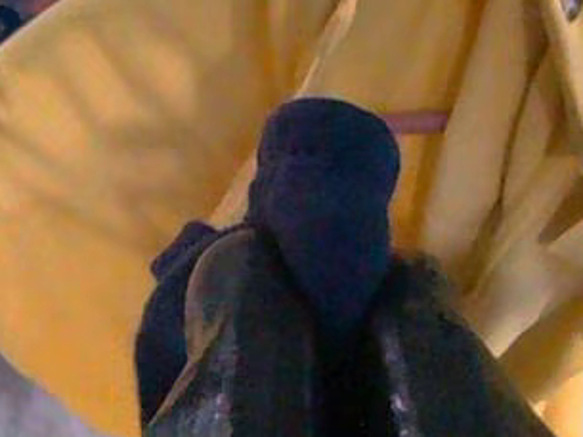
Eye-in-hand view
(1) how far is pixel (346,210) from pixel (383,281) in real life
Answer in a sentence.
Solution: The distance separating pixel (383,281) and pixel (346,210) is roughly 0.3 inches.
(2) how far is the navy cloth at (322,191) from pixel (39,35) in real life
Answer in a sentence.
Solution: The distance separating pixel (39,35) and the navy cloth at (322,191) is roughly 8.3 inches.
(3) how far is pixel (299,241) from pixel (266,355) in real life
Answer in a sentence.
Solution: The distance separating pixel (266,355) and pixel (299,241) is roughly 0.6 inches.
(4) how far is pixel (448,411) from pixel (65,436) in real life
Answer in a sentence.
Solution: The distance separating pixel (65,436) and pixel (448,411) is roughly 35.8 inches.
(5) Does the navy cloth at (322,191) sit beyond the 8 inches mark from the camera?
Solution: No.
